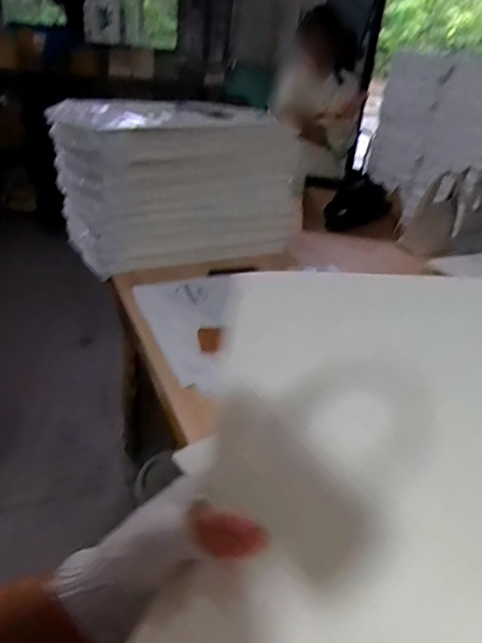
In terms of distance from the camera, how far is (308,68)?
2.074m

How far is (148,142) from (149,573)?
43.65 inches

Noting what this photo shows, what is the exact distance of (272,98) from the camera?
219.2 cm

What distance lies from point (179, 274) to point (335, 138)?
1.072 metres

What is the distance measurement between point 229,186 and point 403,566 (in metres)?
1.263

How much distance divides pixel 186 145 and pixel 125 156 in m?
0.186

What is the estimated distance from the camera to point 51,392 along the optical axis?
191.3 cm

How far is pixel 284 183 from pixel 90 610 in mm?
1343

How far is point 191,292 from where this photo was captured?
1.308 m

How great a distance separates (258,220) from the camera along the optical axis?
149.8 centimetres

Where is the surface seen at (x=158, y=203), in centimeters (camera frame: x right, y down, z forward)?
(-21.0, -30.0, 130.4)

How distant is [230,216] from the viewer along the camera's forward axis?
145.8 centimetres

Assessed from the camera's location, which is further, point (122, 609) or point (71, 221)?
point (71, 221)

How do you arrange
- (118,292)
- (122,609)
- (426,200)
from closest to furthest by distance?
(122,609), (118,292), (426,200)

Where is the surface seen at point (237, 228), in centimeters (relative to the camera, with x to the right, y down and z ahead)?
(-1.0, -27.0, 148.3)

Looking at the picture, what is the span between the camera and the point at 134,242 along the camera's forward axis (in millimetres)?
1328

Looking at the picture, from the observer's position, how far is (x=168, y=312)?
1319 mm

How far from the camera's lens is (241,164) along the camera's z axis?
54.60 inches

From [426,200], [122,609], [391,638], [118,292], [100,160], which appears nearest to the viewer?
[391,638]

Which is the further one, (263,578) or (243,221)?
(243,221)

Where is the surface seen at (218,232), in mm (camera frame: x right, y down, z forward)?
(-63, -254, 1458)

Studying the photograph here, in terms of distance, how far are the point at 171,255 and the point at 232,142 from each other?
1.124 feet

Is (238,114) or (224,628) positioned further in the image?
(238,114)
